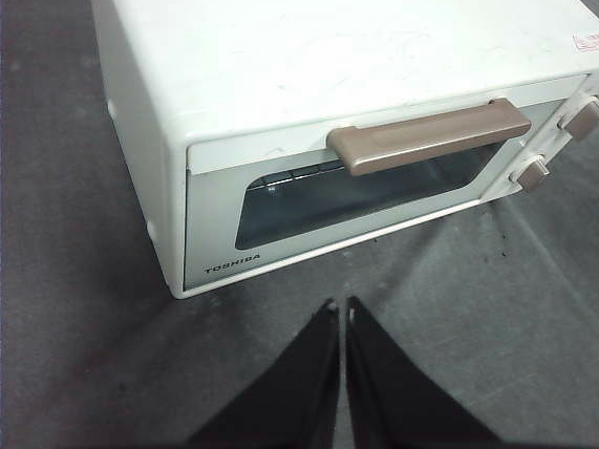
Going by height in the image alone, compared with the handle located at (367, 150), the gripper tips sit lower.
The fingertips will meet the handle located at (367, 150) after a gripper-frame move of 1.3 cm to the right, 0.8 cm up and 12.7 cm forward.
